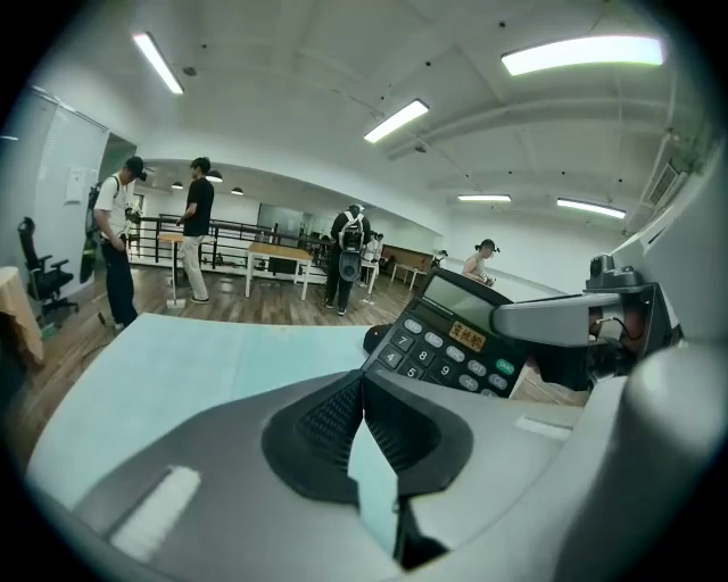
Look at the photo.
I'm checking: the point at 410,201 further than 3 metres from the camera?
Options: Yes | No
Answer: Yes
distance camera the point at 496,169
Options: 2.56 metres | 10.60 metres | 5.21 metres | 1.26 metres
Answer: 2.56 metres
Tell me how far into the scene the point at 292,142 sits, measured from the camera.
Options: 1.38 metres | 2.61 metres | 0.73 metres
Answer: 2.61 metres
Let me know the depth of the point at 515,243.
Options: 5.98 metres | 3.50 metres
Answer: 3.50 metres
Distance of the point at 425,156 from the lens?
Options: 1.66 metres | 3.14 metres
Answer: 3.14 metres
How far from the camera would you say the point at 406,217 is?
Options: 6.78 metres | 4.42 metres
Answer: 4.42 metres
